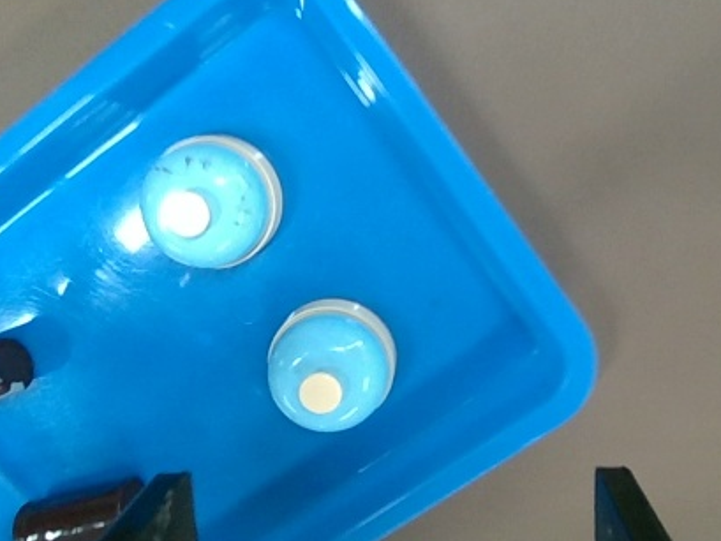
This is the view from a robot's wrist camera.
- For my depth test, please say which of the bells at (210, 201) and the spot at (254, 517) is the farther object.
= spot at (254, 517)
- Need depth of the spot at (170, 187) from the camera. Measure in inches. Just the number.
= 12.2
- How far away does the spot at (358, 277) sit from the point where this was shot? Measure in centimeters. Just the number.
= 35.0
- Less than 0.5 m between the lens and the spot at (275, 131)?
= yes
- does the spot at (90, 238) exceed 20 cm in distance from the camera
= yes
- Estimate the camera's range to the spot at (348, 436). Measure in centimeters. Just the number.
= 37.2
